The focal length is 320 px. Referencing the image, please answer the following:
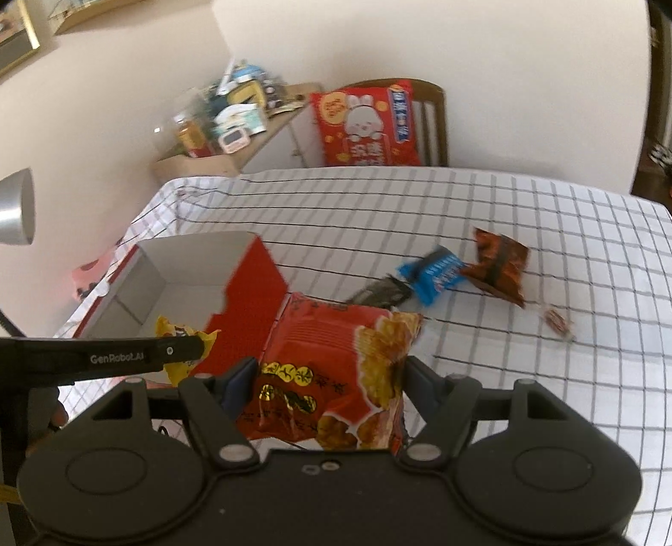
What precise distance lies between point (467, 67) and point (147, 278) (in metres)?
1.10

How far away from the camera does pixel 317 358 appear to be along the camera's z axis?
0.375ft

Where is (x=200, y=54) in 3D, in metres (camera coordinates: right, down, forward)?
(-0.500, -0.829, 0.902)

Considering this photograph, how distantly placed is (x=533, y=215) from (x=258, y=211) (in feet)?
1.64

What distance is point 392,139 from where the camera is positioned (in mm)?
1004

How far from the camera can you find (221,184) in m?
0.74

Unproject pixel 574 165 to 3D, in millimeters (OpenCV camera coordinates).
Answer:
(905, -421, 909)

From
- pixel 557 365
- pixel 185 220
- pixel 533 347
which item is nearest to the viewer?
pixel 557 365

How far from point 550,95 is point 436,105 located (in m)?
0.42

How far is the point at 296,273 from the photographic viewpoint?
46.5 centimetres

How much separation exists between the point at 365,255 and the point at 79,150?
0.82 m

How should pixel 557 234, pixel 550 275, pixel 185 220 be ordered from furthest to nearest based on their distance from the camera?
pixel 185 220 > pixel 557 234 > pixel 550 275

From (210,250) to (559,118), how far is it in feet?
3.82

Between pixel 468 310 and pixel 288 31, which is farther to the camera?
pixel 288 31

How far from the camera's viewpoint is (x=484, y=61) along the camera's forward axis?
0.80 metres

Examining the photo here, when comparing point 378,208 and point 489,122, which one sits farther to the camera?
point 489,122

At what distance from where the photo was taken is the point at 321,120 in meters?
1.04

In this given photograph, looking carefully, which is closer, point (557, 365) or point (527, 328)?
point (557, 365)

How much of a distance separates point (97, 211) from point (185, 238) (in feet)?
1.74

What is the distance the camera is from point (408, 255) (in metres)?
0.43

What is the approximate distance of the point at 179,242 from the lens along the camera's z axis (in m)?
0.44

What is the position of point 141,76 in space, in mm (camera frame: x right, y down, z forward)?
(-611, -634, 720)

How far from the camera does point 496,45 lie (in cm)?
73.2
